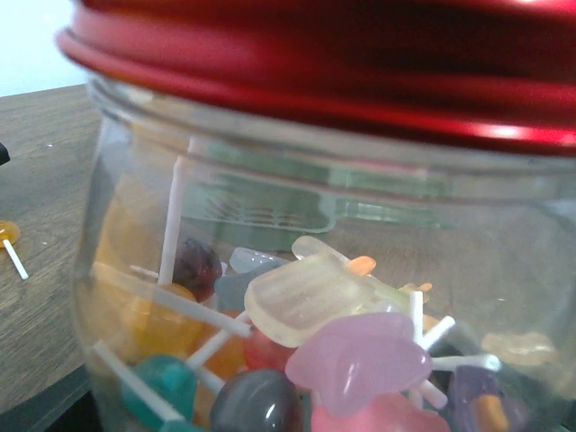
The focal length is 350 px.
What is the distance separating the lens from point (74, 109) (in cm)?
41.0

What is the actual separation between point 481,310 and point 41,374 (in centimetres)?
20.4

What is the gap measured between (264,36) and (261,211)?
11.6cm

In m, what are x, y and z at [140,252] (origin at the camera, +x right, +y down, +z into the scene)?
(-0.081, 0.018, 0.188)

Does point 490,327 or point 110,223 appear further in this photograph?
point 110,223

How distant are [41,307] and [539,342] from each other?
23.7 centimetres

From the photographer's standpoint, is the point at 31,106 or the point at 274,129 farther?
the point at 31,106

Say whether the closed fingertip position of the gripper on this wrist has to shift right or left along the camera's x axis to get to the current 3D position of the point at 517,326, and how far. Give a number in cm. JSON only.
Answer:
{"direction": "right", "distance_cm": 11.8}

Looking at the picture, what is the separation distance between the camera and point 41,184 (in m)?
0.25

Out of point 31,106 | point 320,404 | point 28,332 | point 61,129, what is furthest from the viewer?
point 31,106

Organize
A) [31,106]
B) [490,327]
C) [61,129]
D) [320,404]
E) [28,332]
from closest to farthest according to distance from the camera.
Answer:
1. [320,404]
2. [28,332]
3. [490,327]
4. [61,129]
5. [31,106]

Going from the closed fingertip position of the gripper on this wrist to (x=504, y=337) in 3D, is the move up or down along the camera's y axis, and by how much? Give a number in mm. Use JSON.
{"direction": "down", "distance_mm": 24}

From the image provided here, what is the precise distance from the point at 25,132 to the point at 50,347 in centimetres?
27.8

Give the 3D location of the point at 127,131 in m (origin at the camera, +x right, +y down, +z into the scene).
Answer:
(-0.143, -0.076, 0.305)

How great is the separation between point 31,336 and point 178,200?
0.11 meters

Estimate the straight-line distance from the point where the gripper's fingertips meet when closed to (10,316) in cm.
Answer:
13.1

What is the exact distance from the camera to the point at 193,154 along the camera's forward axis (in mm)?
274

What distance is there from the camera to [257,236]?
0.701 ft

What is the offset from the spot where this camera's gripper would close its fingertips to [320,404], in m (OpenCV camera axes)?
(0.005, -0.001, -0.031)

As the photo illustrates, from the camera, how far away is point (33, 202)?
226mm

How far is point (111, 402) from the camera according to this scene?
2.52 inches

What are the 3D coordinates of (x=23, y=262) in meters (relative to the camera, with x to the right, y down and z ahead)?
(-0.136, 0.022, 0.177)

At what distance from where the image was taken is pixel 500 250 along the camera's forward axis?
0.24m

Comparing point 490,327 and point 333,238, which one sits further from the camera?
point 333,238

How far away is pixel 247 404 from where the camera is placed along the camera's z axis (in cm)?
6.2

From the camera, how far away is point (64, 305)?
157mm

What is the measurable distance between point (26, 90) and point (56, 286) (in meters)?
0.46
